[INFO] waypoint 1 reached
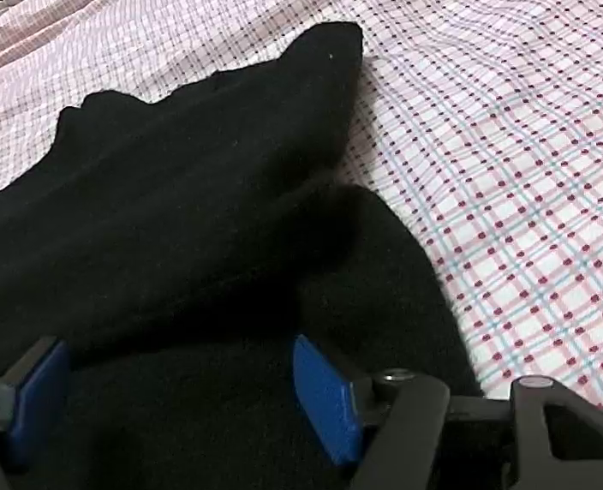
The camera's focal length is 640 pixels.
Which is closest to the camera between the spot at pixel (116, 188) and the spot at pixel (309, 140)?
the spot at pixel (309, 140)
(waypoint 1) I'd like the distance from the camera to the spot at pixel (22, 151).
~41.3 centimetres
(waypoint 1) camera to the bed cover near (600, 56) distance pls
~19.5 centimetres
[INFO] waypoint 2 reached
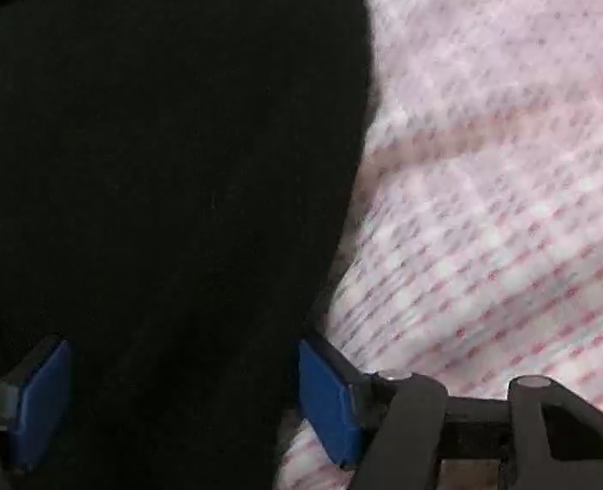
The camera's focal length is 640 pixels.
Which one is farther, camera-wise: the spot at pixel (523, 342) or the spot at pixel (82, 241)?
the spot at pixel (82, 241)
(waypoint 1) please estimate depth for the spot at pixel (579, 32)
~21.2 centimetres
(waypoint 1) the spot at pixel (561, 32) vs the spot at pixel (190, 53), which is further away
the spot at pixel (190, 53)
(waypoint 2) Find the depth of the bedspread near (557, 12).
~20.9 centimetres
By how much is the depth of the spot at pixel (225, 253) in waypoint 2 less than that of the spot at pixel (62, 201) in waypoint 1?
10.8 centimetres
